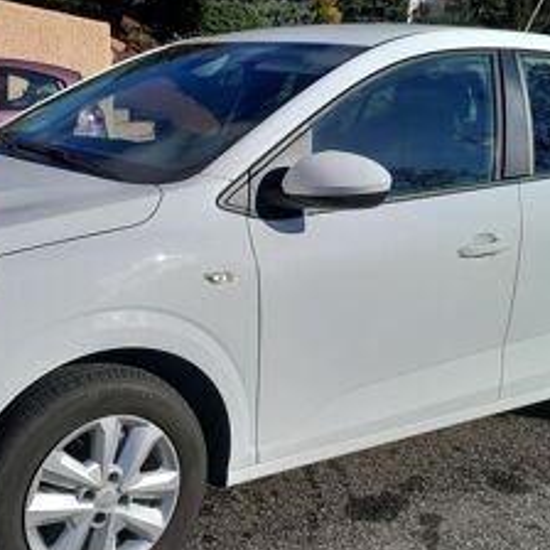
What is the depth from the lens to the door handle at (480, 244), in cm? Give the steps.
Opposite edges: (456, 251), (509, 244)
Real size across the line of sight: about 15.8 cm
Size in the image = sqrt((509 - 456)^2 + (251 - 244)^2) = 53 px
Focal length: about 880 px
Depth = focal length * real size / size in the image = 880 * 15.8 / 53 = 262.3 cm
